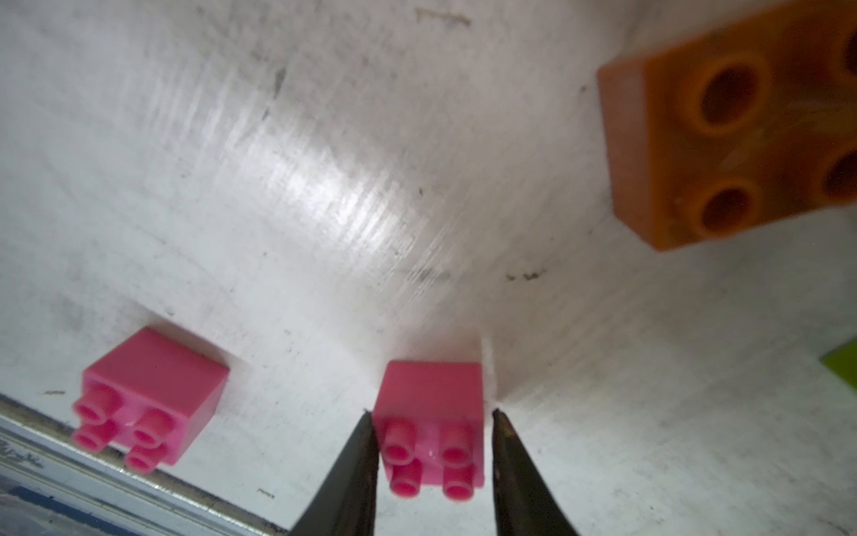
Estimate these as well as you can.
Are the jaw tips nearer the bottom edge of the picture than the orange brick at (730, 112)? yes
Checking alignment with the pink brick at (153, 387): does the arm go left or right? left
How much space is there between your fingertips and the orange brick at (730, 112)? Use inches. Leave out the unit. 3.9
